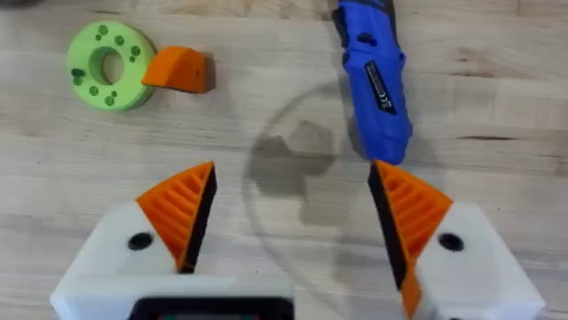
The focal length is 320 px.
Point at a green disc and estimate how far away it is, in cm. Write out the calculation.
Pixel: (107, 36)
Opposite edges: (111, 21), (111, 109)
Span in the image = 109 - 21 = 88 px
Physical span ≈ 8.6 cm
Distance = focal length × physical span / span in the image = 320 × 8.6 / 88 = 31.3 cm
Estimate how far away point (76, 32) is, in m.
0.343
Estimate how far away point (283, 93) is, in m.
0.331
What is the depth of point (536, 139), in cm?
31.6
